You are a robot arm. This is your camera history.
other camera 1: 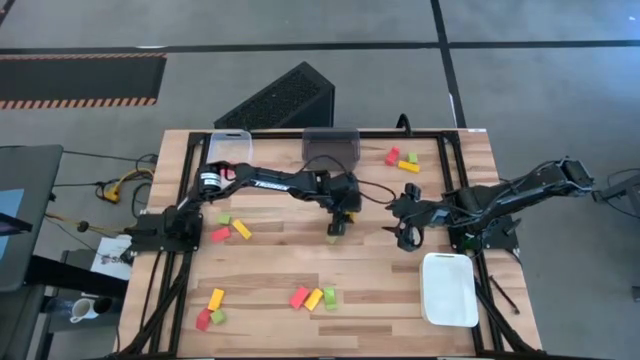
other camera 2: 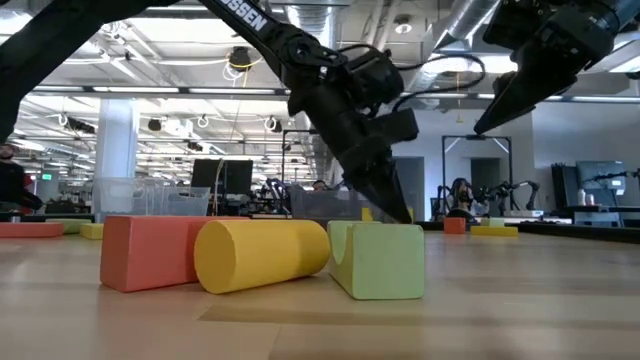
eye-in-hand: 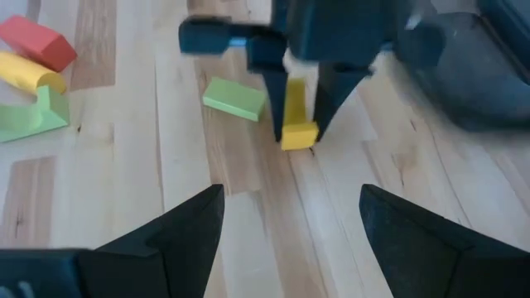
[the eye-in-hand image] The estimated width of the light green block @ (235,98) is 34 mm.
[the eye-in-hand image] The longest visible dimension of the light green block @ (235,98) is 63 mm.
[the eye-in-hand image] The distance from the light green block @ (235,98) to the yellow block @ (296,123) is 72 mm.
